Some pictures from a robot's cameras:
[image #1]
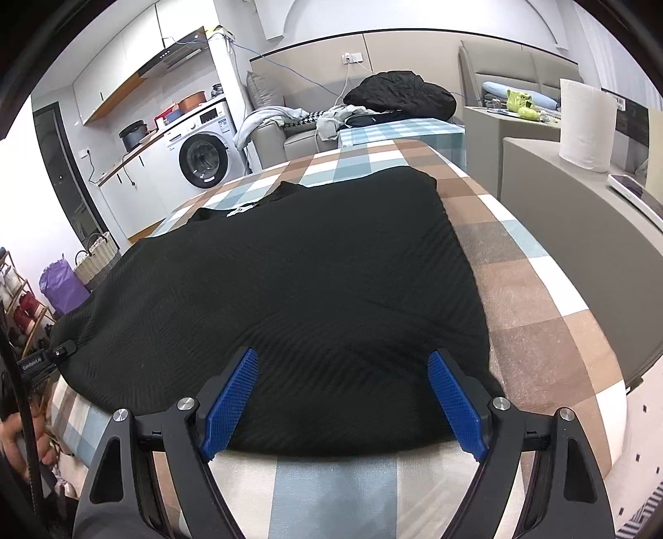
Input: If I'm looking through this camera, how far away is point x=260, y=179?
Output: Roughly 21.3 inches from the viewpoint.
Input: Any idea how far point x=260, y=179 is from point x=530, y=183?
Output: Roughly 21.6 inches in a straight line.
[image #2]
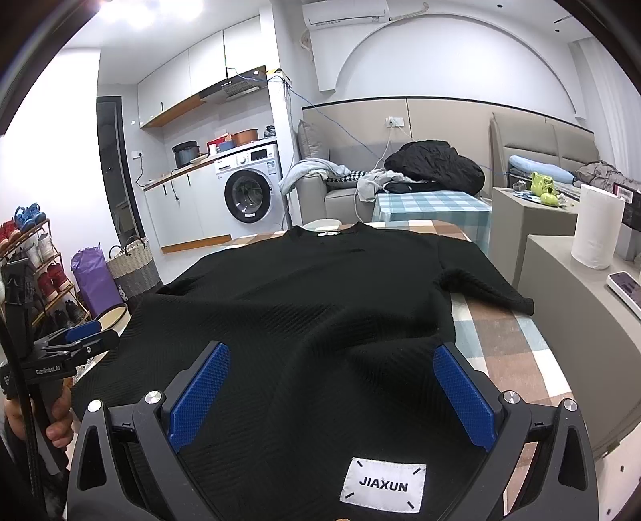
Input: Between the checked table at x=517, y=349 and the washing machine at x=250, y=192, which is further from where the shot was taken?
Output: the washing machine
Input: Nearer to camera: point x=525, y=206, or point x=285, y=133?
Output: Point x=525, y=206, it seems.
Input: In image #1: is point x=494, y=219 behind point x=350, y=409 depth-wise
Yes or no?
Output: yes
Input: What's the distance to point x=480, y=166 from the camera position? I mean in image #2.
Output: Close to 90.4 inches.
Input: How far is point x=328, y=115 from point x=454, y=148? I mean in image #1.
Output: approx 37.5 inches
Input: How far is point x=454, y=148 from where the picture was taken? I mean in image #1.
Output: Estimated at 39.5 inches.
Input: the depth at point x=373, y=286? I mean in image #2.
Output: 13.6 inches or so.
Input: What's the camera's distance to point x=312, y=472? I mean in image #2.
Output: It's roughly 5.1 inches from the lens.
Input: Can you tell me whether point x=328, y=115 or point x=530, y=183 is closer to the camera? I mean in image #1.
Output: point x=530, y=183
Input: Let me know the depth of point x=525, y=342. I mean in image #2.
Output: It's about 8.0 inches away.
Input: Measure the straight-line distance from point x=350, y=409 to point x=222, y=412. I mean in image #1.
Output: Approximately 2.9 inches.
